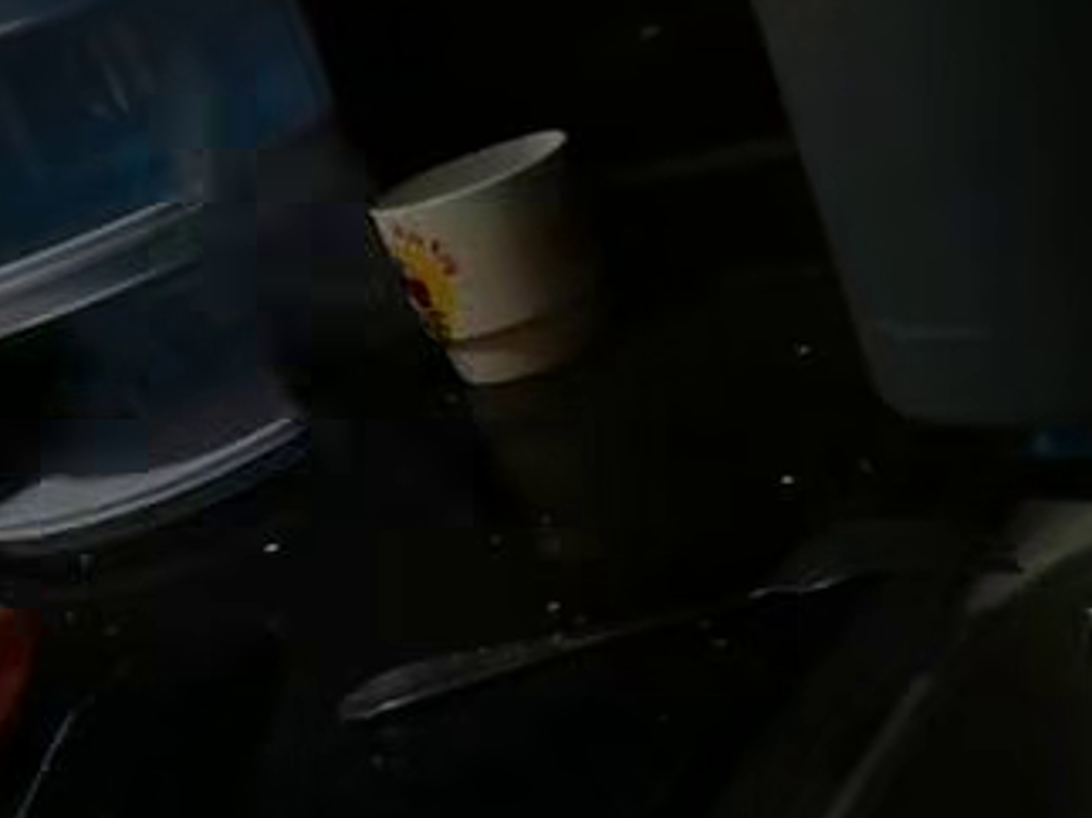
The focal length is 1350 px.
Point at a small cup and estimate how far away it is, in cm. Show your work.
Location: (488, 238)
Edge pixels: (410, 295), (586, 236)
Size in pixels = sqrt((586 - 410)^2 + (295 - 236)^2) = 186 px
Physical size: about 7.4 cm
Distance from the camera = focal length * physical size / size in pixels = 1350 * 7.4 / 186 = 53.7 cm
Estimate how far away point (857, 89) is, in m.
0.34
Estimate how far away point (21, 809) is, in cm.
7.2
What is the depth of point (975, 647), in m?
0.34
